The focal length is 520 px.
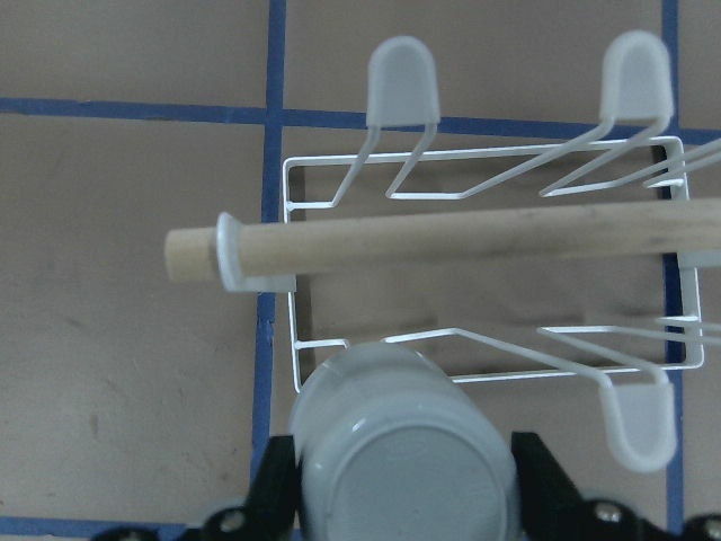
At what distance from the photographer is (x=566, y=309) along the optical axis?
300 mm

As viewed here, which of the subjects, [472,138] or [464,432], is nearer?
[464,432]

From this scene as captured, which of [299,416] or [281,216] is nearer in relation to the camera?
[299,416]

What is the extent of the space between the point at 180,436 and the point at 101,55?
225mm

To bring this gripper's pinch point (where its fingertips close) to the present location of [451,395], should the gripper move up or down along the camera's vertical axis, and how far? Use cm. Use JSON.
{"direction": "up", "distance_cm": 2.6}

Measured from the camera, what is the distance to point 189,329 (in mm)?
295

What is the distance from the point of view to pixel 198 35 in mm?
305

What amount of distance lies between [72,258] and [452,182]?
0.728ft

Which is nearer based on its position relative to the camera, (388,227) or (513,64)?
(388,227)

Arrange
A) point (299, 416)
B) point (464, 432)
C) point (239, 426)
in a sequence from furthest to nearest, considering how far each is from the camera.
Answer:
point (239, 426) → point (299, 416) → point (464, 432)

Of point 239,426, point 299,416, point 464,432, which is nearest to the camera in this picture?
point 464,432

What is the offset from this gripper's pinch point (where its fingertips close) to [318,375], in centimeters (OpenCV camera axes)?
(-2.8, -2.1, 2.5)

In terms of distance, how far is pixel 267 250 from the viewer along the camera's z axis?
0.415 feet

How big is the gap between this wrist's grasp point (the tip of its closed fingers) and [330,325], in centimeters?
14.3

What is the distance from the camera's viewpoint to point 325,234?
128 millimetres

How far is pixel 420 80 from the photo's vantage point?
14.4 centimetres

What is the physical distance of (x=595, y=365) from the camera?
0.979 ft

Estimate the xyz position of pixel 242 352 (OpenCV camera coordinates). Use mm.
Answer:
(-70, 48, 295)

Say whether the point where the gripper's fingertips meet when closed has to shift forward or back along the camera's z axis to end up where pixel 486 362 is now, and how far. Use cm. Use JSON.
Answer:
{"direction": "forward", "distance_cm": 13.8}

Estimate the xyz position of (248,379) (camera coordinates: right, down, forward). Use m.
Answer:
(-0.067, 0.063, 0.294)

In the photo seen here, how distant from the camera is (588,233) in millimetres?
128

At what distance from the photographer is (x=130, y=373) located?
0.293 metres

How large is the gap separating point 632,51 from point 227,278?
0.415ft

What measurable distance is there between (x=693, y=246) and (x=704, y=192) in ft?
0.706

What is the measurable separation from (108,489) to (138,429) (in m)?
0.037

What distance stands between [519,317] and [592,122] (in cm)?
12.3

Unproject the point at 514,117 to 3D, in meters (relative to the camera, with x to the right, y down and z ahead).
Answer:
(0.086, -0.088, 0.306)
